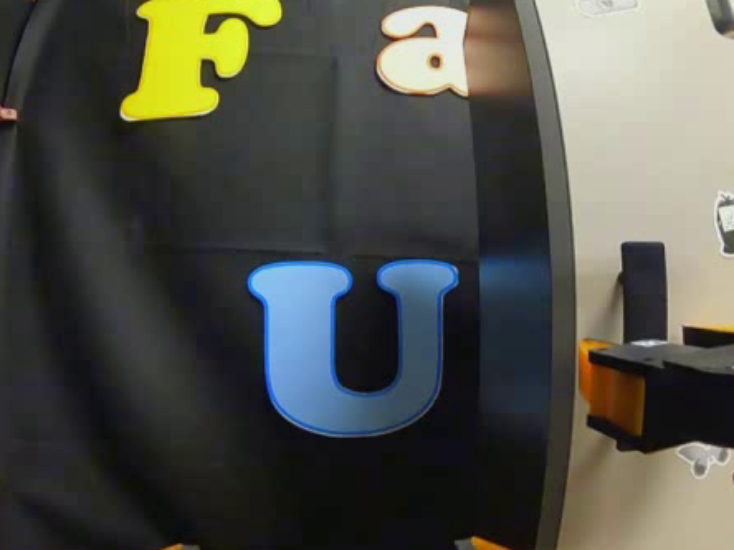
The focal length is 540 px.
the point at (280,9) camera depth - 88 centimetres
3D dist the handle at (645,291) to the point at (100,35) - 103 centimetres
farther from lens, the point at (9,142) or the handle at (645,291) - The point at (9,142)
